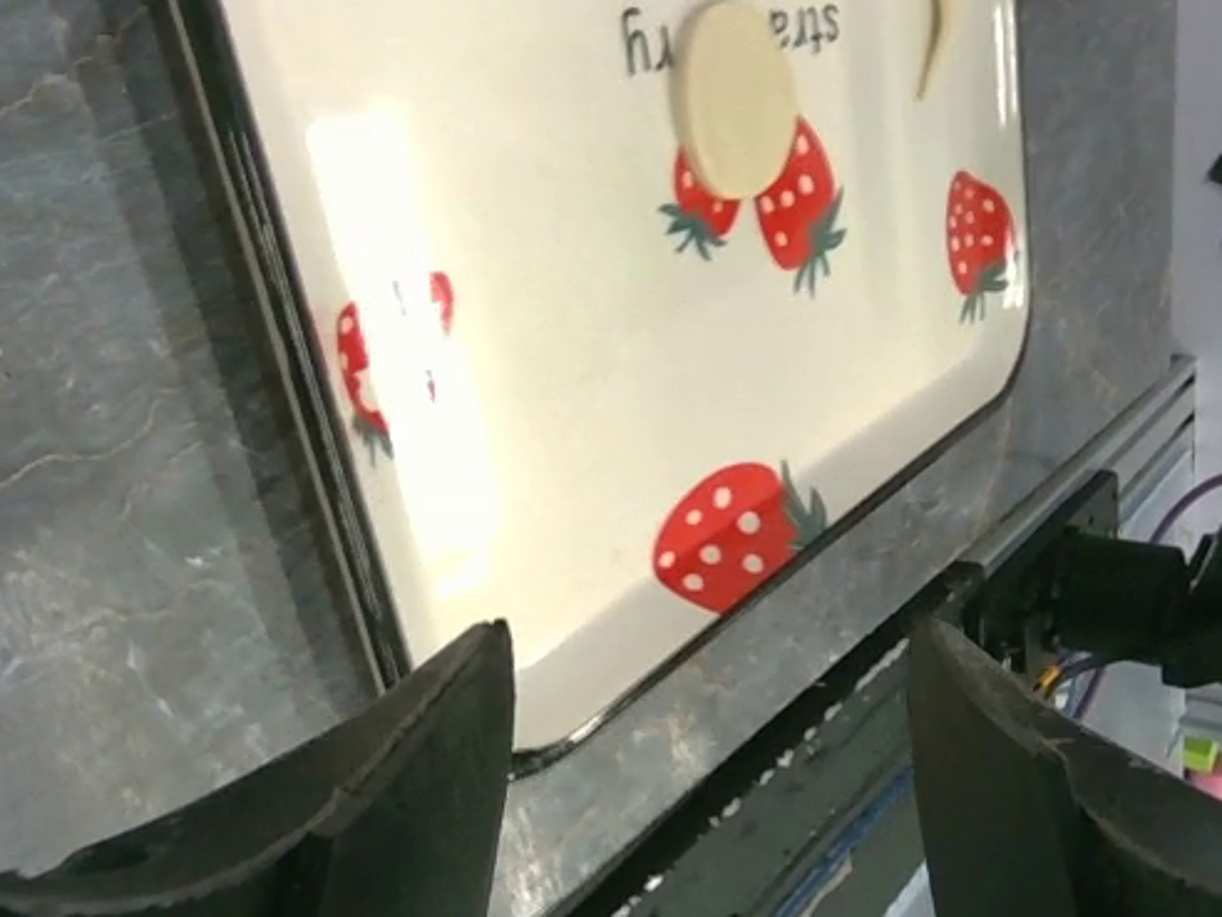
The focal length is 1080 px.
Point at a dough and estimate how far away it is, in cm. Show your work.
Position in the image: (733, 83)
Opposite edges: (729, 0), (741, 196)
Apparent size = √((741 - 729)² + (196 - 0)²) = 196 px
Real size ≈ 5.4 cm
Distance from the camera = focal length · real size / apparent size = 1080 · 5.4 / 196 = 29.8 cm
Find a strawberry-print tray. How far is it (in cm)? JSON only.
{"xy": [624, 364], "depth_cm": 29.2}
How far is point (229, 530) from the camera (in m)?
0.210
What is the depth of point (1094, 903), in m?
0.073
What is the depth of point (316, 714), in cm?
23.1
